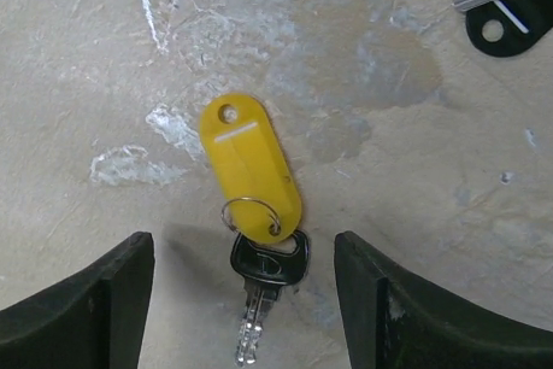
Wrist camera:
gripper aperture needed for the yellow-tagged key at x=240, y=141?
The width of the yellow-tagged key at x=240, y=141 is 2.2 cm.

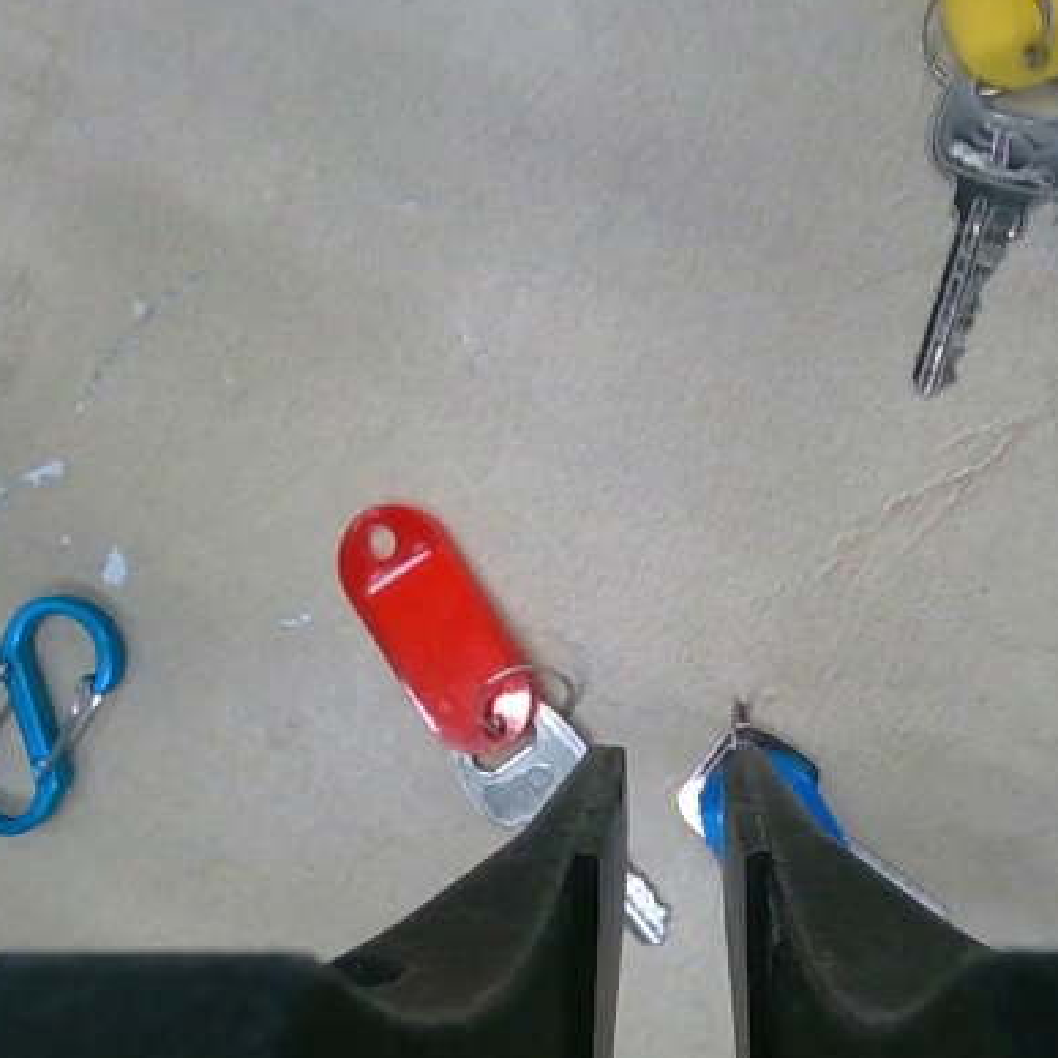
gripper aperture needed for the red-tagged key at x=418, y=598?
The width of the red-tagged key at x=418, y=598 is 2.1 cm.

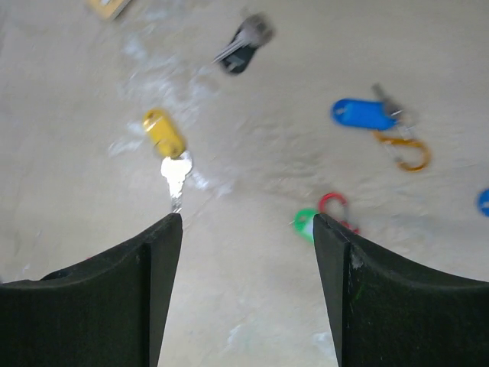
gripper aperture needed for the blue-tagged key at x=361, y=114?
The width of the blue-tagged key at x=361, y=114 is 2.2 cm.

